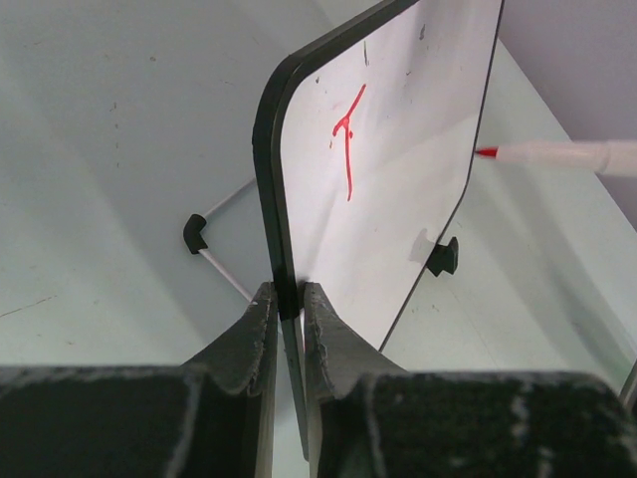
Is the statement 'the marker near (616, 158) is to the right of the gripper, as the camera sees it' false or true? Answer in JSON.

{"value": "true"}

Which direction, left or right, do you sweep the marker near (616, 158) to get it farther from the gripper, as the camera sees it? Answer in JSON.

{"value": "right"}

